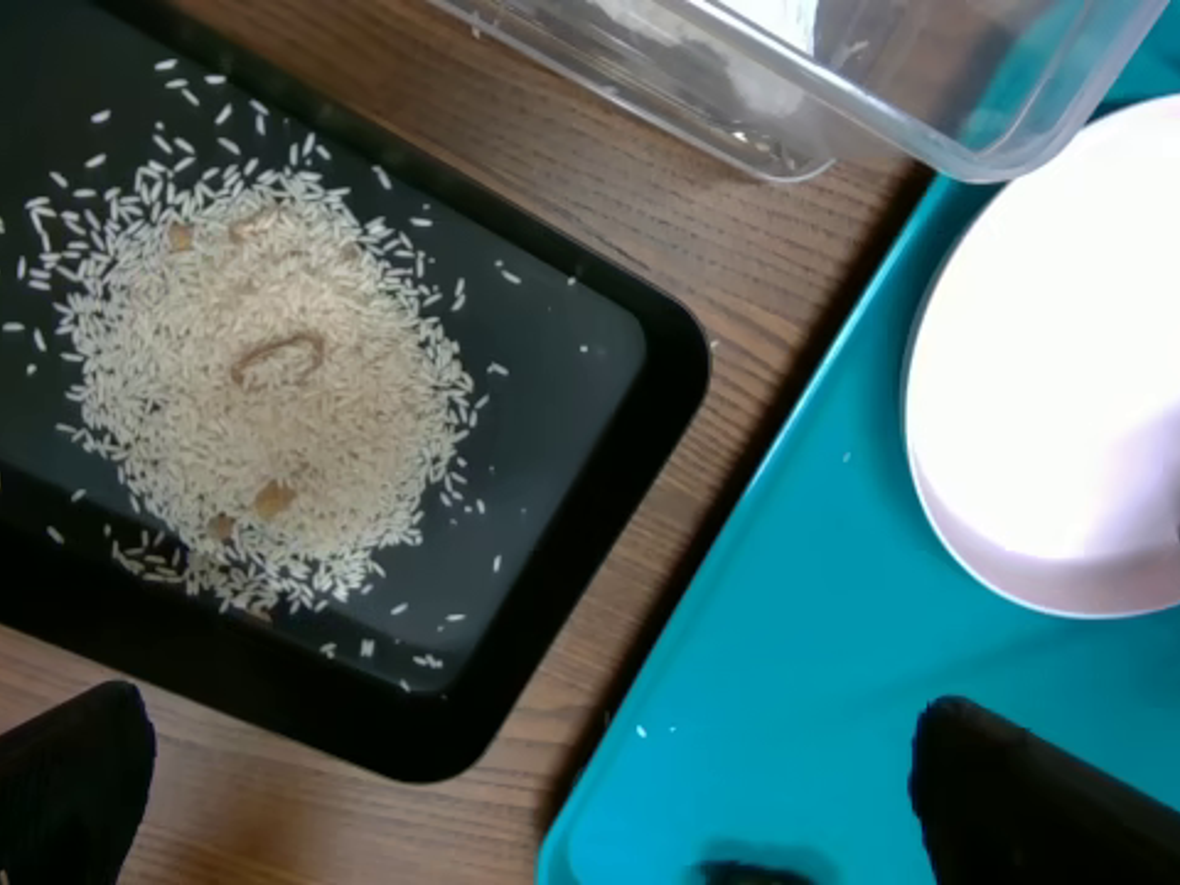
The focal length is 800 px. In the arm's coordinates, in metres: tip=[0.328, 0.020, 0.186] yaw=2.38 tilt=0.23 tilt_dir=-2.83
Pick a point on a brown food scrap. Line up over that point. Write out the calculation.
Brown food scrap: at (274, 500)
Spot straight below the gripper: (473, 403)
Offset right in the picture ≈ -0.069 m
Offset up in the picture ≈ -0.032 m
Picture right, in the arm's axes = (cos(yaw), sin(yaw)) = (cos(2.38), sin(2.38)) = (-0.724, 0.690)
Picture up, in the arm's axes = (-sin(yaw), cos(yaw)) = (-0.690, -0.724)
Move = offset right · picture right + offset up · picture up = -0.069 · (-0.724, 0.690) + (-0.032) · (-0.690, -0.724) = (0.072, -0.024) m
Target = tip + move = (0.328, 0.020) + (0.072, -0.024) = (0.400, -0.004) m
Distance to move = √(0.072² + (-0.024)²) = 0.076 m
Already lined up (within 0.02 m)? 0.076 ≥ 0.02, so no
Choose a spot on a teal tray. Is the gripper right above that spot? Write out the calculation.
Teal tray: at (837, 625)
Spot straight below the gripper: (473, 403)
Offset right in the picture ≈ 0.144 m
Offset up in the picture ≈ -0.092 m
Picture right, in the arm's axes = (cos(yaw), sin(yaw)) = (cos(2.38), sin(2.38)) = (-0.724, 0.690)
Picture up, in the arm's axes = (-sin(yaw), cos(yaw)) = (-0.690, -0.724)
Move = offset right · picture right + offset up · picture up = 0.144 · (-0.724, 0.690) + (-0.092) · (-0.690, -0.724) = (-0.041, 0.166) m
Target = tip + move = (0.328, 0.020) + (-0.041, 0.166) = (0.287, 0.186) m
Distance to move = √((-0.041)² + 0.166²) = 0.171 m
Lined up (within 0.02 m)? 0.171 ≥ 0.02, so no
